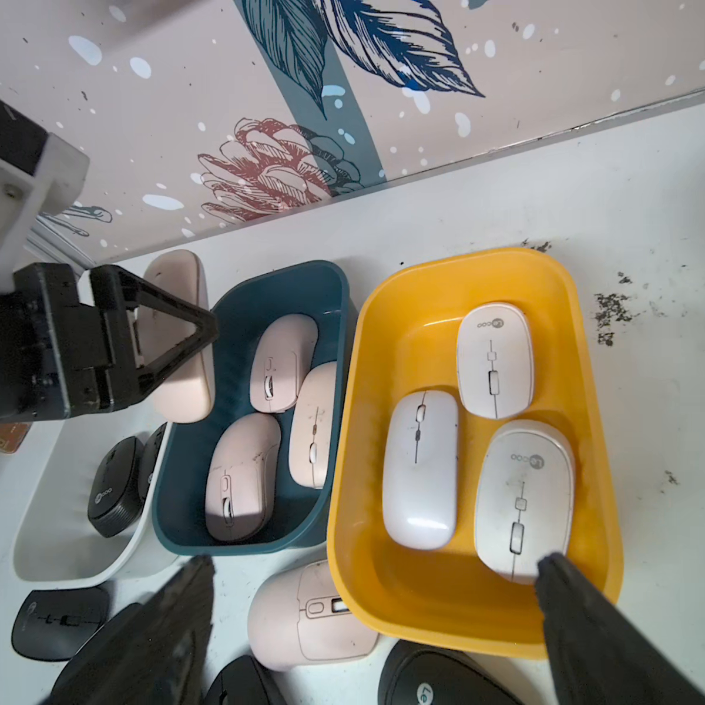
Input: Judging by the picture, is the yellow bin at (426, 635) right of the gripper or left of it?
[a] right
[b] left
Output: a
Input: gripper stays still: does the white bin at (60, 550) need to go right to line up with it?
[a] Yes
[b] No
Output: a
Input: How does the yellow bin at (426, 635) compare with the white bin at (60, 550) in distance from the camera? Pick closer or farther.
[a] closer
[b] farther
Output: a
